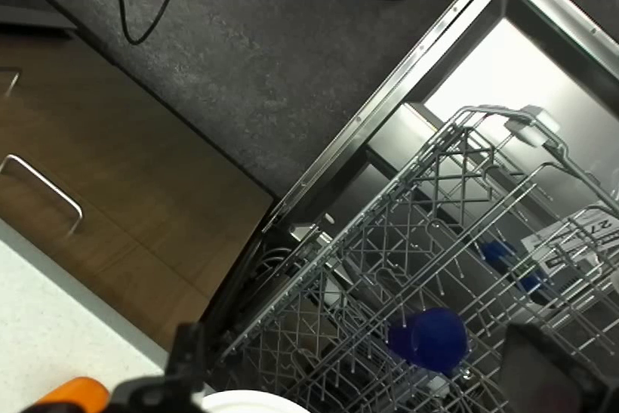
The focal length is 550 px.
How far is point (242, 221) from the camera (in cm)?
100.1
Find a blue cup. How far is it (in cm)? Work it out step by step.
Pixel: (428, 342)
Edge pixels: (419, 365), (439, 307)
Apparent size = sqrt((439 - 419)^2 + (365 - 307)^2) = 61 px
Real size ≈ 7.5 cm
Distance = focal length * real size / apparent size = 550 * 7.5 / 61 = 67.6 cm
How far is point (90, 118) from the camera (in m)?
0.910
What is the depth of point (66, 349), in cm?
54.4
